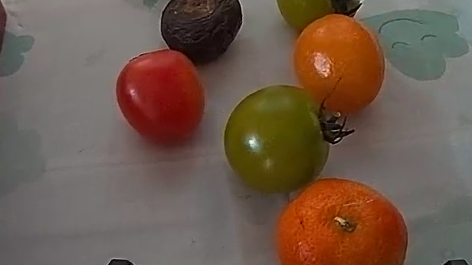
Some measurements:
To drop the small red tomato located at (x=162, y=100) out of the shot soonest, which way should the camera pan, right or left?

Right

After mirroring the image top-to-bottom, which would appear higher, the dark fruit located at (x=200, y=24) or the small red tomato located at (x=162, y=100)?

The small red tomato

